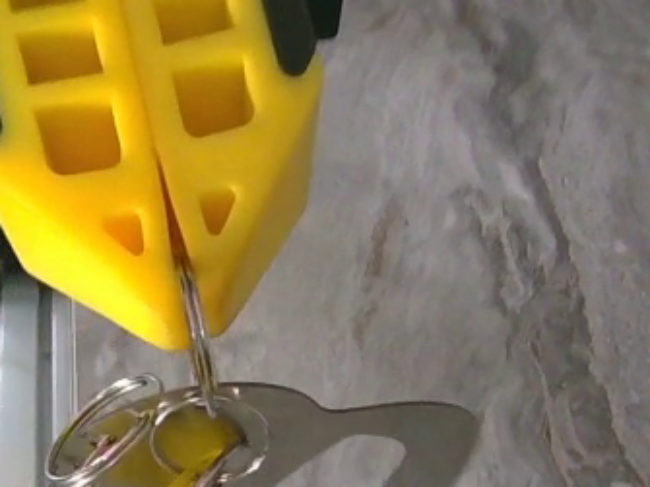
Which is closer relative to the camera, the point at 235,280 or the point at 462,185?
the point at 235,280

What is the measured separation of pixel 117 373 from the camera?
1.348 feet

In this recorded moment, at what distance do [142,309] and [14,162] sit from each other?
0.03 m

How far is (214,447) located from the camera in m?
0.11

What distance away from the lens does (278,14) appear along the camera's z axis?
4.17 inches

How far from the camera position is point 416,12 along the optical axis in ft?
2.19

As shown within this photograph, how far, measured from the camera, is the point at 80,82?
99 millimetres

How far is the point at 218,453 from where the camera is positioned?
4.48 inches

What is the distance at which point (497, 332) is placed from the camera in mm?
479

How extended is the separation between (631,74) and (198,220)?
0.64 meters

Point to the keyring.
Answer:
(200,344)

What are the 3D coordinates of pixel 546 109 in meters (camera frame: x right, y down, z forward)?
(0.168, -0.103, 0.616)

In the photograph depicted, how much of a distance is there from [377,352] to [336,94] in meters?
0.22

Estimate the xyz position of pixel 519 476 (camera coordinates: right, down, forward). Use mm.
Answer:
(103, 126, 423)

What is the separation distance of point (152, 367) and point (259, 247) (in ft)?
1.08

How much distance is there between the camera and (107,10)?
3.99 inches

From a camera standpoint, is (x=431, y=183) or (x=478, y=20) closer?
(x=431, y=183)

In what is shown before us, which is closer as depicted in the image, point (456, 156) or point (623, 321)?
point (623, 321)
